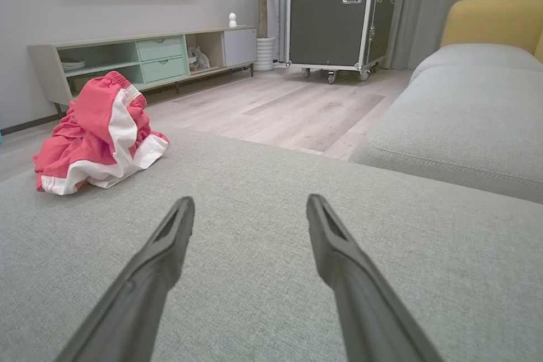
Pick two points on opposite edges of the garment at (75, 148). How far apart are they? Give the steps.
Physical size ~ 16.8 cm
Endpoints: (35, 171), (145, 109)
Size in pixels = sqrt((145 - 35)**2 + (171 - 109)**2) = 126 px
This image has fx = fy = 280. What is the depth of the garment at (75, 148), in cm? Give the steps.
Depth = focal length * physical size / size in pixels = 280 * 16.8 / 126 = 37.3 cm
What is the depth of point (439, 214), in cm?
27.5
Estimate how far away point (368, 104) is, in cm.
192.9
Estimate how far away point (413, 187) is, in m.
0.331
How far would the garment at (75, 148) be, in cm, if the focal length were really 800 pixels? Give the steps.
Depth = focal length * physical size / size in pixels = 800 * 16.8 / 126 = 106.7 cm
